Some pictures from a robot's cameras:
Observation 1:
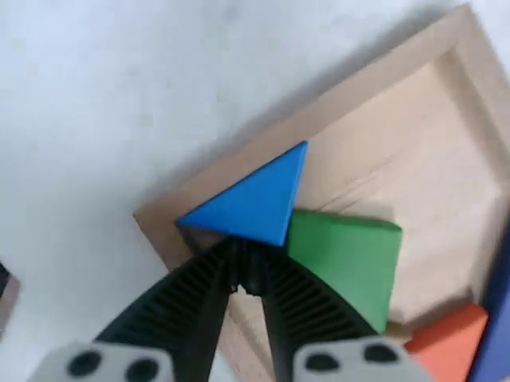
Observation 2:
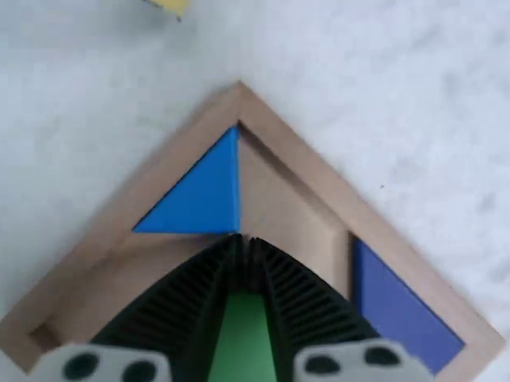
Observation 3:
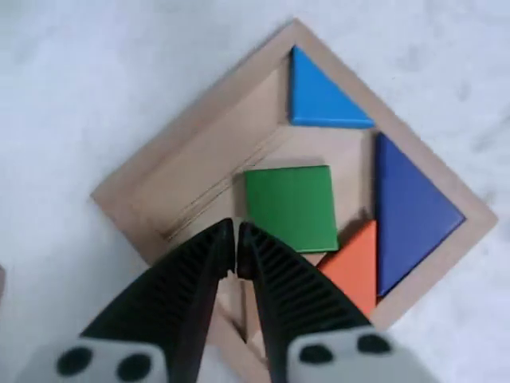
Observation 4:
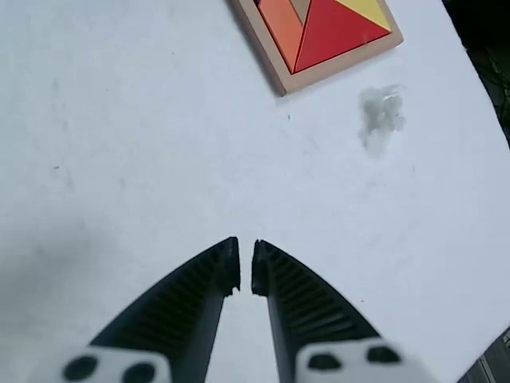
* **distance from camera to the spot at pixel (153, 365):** 75 millimeters
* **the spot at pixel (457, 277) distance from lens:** 294 millimeters
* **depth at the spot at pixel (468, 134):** 327 millimeters
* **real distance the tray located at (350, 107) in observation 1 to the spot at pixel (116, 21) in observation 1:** 78 millimeters
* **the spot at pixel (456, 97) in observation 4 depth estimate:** 328 millimeters
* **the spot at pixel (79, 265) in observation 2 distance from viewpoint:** 122 millimeters
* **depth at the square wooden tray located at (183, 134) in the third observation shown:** 172 millimeters
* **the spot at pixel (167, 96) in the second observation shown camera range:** 124 millimeters
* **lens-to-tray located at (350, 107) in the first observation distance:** 112 millimeters
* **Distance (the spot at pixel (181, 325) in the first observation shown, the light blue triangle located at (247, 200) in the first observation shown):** 43 millimeters
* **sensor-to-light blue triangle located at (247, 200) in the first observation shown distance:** 115 millimeters
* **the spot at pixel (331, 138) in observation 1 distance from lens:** 119 millimeters
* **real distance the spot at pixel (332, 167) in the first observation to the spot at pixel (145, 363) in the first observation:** 80 millimeters
